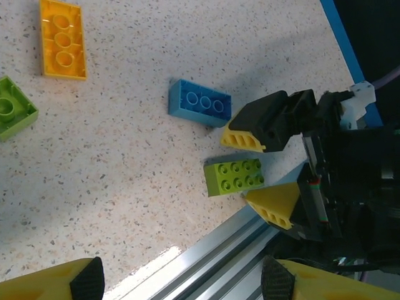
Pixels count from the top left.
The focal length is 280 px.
Input: How much should the claw move across and up or down to aim at the small green brick at column 2, row 107, in inches?
Output: Left: 5 inches; up: 1 inch
Input: how far forward must the claw go to be level with the aluminium rail at column 237, row 265
Report lengths in inches.
Output: 6 inches
Input: Check whether the end effector's approach axis comes within 2 inches of the green eight-stud brick at column 234, row 175.
Output: No
Input: Along the tool's pointing axis, how far past the tip is the green eight-stud brick at column 234, row 175, in inches?
Output: 7 inches
